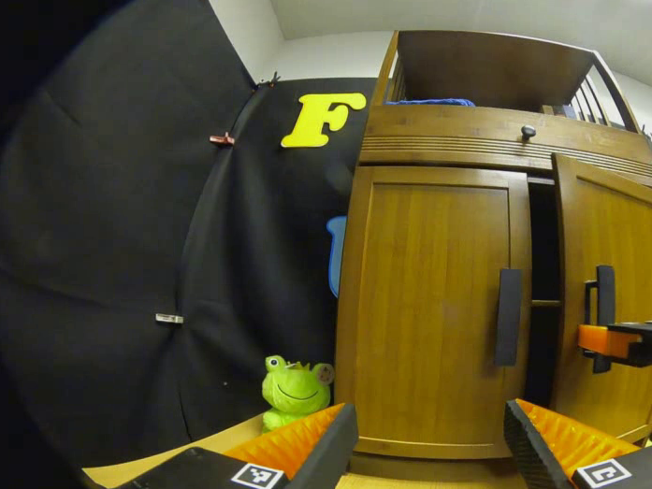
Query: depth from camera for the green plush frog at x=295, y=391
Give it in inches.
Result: 20.2 inches.
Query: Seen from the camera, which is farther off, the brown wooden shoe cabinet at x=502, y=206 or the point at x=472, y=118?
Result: The point at x=472, y=118.
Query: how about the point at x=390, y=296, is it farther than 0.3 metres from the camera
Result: Yes.
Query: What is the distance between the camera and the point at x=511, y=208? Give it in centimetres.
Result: 37.7 centimetres.
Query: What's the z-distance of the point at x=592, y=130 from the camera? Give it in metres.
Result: 0.349 metres.
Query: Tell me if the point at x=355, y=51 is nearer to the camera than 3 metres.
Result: Yes.
